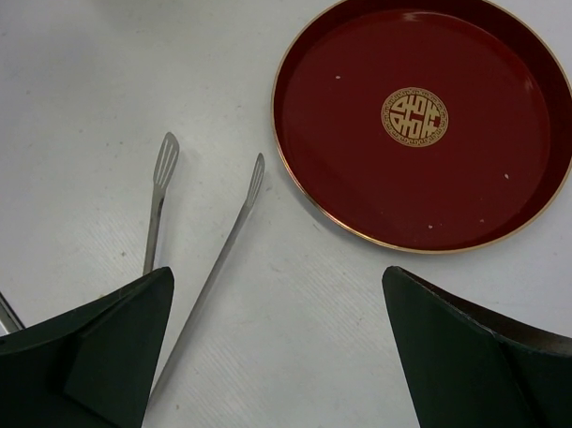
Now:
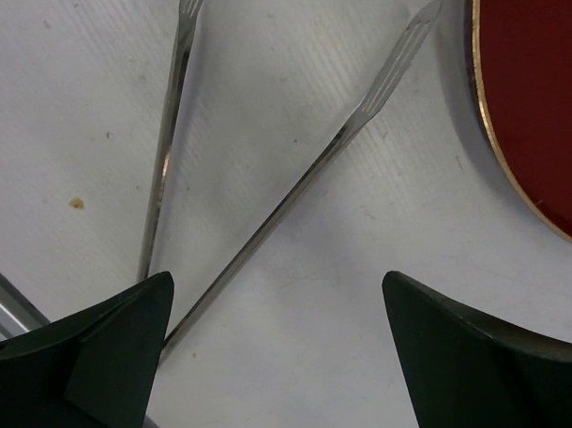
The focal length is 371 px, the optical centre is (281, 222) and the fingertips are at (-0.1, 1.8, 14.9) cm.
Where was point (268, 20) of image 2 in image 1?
[199, 184]
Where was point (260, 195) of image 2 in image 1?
[206, 267]
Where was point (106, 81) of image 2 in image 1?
[124, 226]
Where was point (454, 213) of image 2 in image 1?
[326, 256]
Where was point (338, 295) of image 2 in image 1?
[272, 331]
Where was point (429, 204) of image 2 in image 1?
[308, 255]
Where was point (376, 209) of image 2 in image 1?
[278, 264]
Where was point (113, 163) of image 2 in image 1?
[125, 268]
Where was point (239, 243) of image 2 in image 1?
[198, 291]
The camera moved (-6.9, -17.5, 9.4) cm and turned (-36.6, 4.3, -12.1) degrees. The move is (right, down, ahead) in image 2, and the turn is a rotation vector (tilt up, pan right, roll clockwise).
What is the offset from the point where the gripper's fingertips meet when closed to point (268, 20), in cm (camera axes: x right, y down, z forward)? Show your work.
Match in image 1: (199, 184)
Lens distortion: small
Without the rotation = (199, 184) rotated by (36.6, -4.3, 12.1) degrees = (178, -152)
Parallax in y = -152 − 20 = -172 px
Pixels from centre = -152 − 222 = -374 px
Depth = (focal length × move down − pixels from centre × move ahead) ÷ parallax = (371 × (-17.5) − (-374) × 9.4) ÷ (-172) = (-6492.5 − (-3515.6)) ÷ (-172) = -2976.9 ÷ (-172) = 17.3 cm
Right of the camera ≈ -0.6 cm
Down from the camera ≈ -9.6 cm
Offset = (right, down, depth) − fingertips = (-0.6, -9.6, 17.3) − (-0.1, 1.8, 14.9) = (-0.5, -11.4, 2.4) cm
Would the fingertips close on that exact spot? no
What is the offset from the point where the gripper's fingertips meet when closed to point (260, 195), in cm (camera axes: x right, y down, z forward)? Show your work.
Match in image 1: (206, 267)
Lens distortion: small
Without the rotation = (206, 267) rotated by (36.6, -4.3, 12.1) degrees = (181, -15)
Parallax in y = -15 − 195 = -210 px
Pixels from centre = -15 − 222 = -237 px
Depth = (focal length × move down − pixels from centre × move ahead) ÷ parallax = (371 × (-17.5) − (-237) × 9.4) ÷ (-210) = (-6492.5 − (-2227.8)) ÷ (-210) = -4264.7 ÷ (-210) = 20.3 cm
Right of the camera = (x − centre x) × depth ÷ focal length = (260 − 281) × 20.3 ÷ 371 = -1.1 cm
Down from the camera = (y − centre y) × depth ÷ focal length = (195 − 222) × 20.3 ÷ 371 = -1.5 cm
Offset = (right, down, depth) − fingertips = (-1.1, -1.5, 20.3) − (-0.1, 1.8, 14.9) = (-1.0, -3.3, 5.4) cm
Would the fingertips close on that exact spot? no
